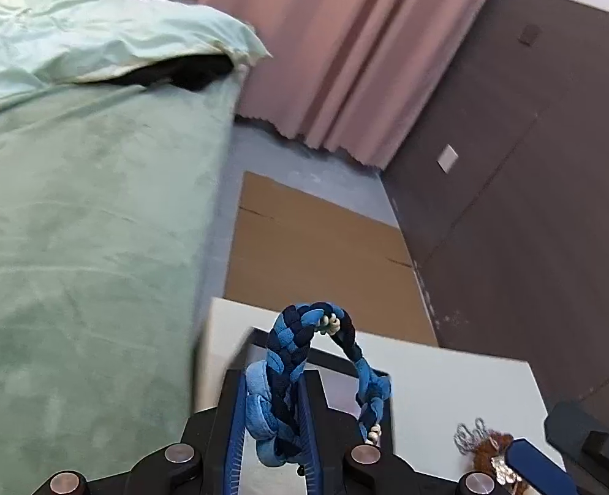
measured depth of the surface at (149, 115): 48.6 centimetres
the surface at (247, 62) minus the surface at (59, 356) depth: 53.3 centimetres
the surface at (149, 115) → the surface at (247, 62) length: 34.0 centimetres
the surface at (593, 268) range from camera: 68.6 centimetres
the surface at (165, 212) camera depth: 35.6 centimetres
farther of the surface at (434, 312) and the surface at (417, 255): the surface at (417, 255)
